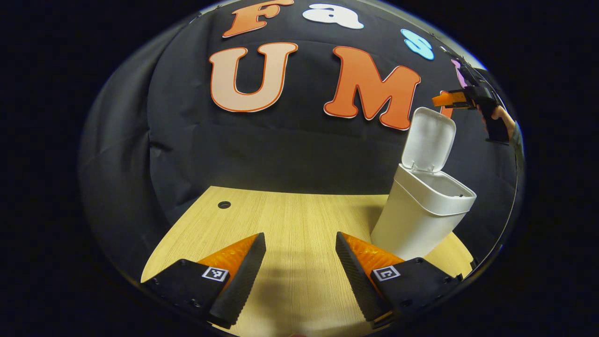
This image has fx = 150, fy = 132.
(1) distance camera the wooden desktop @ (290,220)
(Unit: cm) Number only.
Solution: 49.3
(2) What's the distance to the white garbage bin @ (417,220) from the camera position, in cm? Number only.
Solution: 23.1
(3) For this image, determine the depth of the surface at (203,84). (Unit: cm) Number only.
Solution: 39.9
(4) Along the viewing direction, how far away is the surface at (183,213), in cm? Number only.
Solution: 49.7
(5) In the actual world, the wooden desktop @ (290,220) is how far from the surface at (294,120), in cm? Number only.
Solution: 38.7
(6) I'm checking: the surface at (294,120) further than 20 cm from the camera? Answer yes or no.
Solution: Yes.
